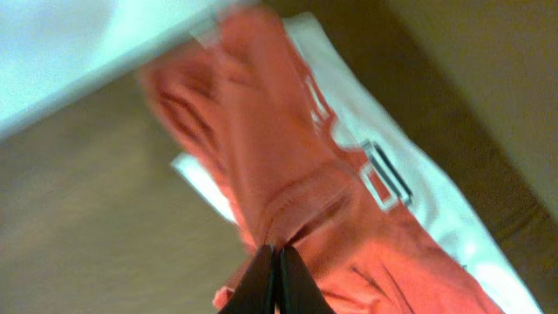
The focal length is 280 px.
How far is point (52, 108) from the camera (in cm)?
35.6
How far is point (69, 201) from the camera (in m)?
0.333
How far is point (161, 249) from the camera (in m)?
0.320
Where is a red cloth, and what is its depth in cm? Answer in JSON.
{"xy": [229, 94], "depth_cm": 32.5}
